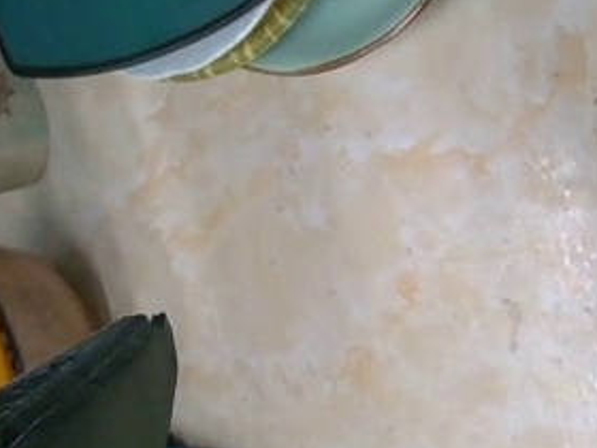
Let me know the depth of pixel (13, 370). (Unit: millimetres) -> 453 millimetres
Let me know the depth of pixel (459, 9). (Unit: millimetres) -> 317 millimetres
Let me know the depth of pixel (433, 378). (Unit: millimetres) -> 359 millimetres
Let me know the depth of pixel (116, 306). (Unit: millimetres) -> 507 millimetres
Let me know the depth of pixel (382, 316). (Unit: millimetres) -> 372 millimetres
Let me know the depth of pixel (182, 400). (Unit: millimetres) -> 481 millimetres
